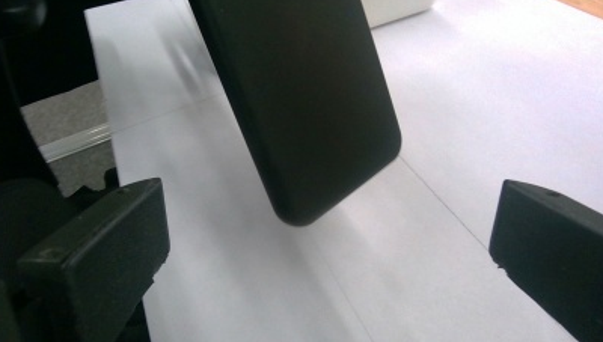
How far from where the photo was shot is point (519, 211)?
8.3cm

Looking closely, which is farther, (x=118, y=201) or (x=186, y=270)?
(x=186, y=270)

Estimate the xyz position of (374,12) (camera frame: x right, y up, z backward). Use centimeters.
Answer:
(7.6, 16.5, -34.2)

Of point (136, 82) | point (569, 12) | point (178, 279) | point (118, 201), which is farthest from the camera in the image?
point (569, 12)

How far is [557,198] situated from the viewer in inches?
3.10

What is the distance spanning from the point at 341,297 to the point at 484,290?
0.272 ft

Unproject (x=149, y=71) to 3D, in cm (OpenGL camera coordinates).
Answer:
(-15.7, 10.3, -33.6)

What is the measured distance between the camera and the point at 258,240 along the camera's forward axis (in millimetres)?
217

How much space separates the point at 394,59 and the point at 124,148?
0.265m

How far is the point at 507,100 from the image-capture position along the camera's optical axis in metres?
0.286

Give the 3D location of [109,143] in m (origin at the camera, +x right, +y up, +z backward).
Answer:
(-0.673, 0.095, -1.134)

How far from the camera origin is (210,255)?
21.1 centimetres

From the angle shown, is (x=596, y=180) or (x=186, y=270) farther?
(x=596, y=180)

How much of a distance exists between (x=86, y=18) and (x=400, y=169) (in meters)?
0.427

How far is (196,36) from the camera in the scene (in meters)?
0.374

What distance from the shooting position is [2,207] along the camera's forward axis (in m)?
0.243

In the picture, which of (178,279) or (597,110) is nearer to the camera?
(178,279)

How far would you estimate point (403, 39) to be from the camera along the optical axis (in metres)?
0.349

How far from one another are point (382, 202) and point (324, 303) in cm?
8.0

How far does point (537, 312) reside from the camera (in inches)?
7.12

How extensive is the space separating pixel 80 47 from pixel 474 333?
4.139 ft

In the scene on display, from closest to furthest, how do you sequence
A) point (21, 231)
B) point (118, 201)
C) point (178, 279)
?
point (118, 201) < point (178, 279) < point (21, 231)

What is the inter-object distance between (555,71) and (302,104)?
0.304 m
